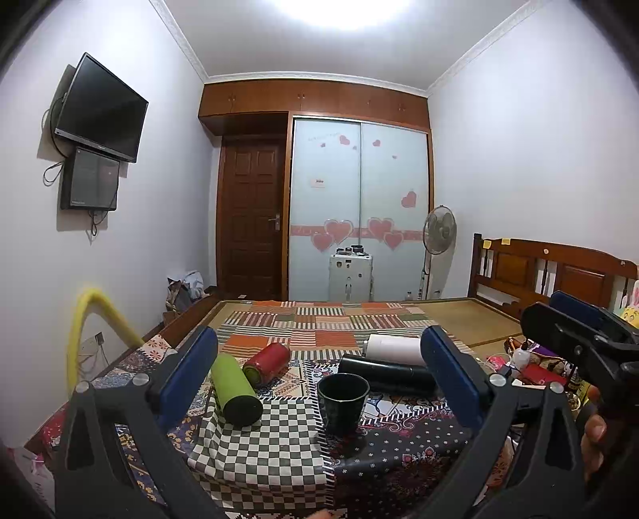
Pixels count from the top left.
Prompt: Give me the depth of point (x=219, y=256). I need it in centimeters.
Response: 290.0 centimeters.

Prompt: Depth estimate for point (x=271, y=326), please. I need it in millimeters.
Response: 1184 millimeters.

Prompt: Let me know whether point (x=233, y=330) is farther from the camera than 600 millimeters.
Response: Yes.

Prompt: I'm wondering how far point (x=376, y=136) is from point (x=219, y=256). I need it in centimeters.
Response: 231.2 centimeters.

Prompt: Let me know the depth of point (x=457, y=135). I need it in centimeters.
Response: 180.1 centimeters.

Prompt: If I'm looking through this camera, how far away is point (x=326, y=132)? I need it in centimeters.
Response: 225.9 centimeters.

